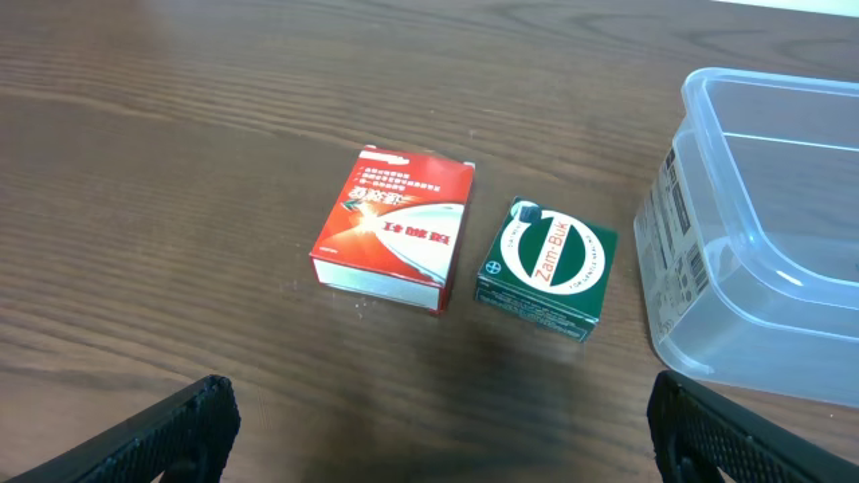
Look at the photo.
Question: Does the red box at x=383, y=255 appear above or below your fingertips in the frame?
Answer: Above.

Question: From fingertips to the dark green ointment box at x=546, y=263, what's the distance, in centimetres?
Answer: About 14.6 cm.

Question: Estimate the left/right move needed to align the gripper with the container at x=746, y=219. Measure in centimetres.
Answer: 11.2 cm to the right.

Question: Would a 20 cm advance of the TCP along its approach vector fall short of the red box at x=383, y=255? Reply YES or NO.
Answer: NO.

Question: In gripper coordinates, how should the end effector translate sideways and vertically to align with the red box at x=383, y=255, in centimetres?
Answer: 2.5 cm to the left, 3.1 cm down.

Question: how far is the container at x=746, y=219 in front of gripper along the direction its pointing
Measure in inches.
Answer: About 2.8 in.

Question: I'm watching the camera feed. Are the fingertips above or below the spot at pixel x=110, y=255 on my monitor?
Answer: Below.

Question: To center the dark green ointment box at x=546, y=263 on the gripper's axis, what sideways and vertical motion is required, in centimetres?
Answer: 6.0 cm to the right, 3.7 cm down.

